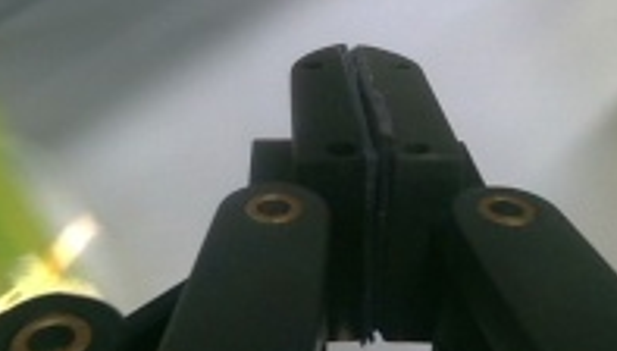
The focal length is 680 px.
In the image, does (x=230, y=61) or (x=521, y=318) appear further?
(x=230, y=61)

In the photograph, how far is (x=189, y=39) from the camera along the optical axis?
0.549 feet

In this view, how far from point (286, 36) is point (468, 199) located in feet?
0.331

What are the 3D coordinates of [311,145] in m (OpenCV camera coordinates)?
(0.000, -0.004, 0.087)

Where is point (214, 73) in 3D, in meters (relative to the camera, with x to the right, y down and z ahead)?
(-0.023, -0.025, 0.166)

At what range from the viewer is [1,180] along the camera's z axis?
153 mm

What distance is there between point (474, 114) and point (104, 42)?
0.307 feet

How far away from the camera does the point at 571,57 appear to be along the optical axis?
0.588 feet

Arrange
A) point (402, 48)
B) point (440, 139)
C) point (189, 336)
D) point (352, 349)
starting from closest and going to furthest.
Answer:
point (189, 336)
point (440, 139)
point (352, 349)
point (402, 48)

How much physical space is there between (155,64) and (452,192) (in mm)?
102

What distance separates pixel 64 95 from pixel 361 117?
0.303 ft

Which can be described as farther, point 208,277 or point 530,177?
point 530,177

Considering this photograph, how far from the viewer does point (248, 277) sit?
0.067 m

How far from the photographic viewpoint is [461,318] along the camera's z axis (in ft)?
0.254

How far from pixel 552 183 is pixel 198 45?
0.094 metres

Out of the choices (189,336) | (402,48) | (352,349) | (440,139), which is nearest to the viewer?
(189,336)

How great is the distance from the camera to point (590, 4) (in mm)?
184

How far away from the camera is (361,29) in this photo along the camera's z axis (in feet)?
0.570

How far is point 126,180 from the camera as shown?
157mm

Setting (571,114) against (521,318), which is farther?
(571,114)

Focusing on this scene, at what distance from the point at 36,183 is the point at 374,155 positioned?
97mm

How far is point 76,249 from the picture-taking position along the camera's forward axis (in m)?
0.151

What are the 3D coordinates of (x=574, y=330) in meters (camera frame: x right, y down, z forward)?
(0.023, 0.013, 0.060)
